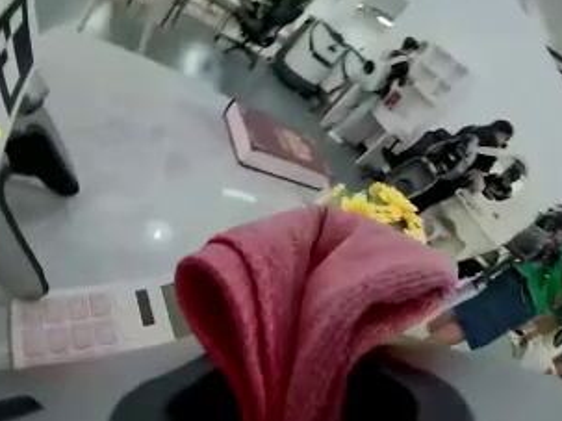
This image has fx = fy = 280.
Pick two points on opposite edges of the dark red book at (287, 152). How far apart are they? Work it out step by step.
Physical size ~ 21.9 cm
Edge pixels: (229, 129), (327, 168)
Apparent size = sqrt((327 - 229)**2 + (168 - 129)**2) = 105 px
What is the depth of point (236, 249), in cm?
8.0
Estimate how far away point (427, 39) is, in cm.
354.7
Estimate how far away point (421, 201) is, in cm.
258.7
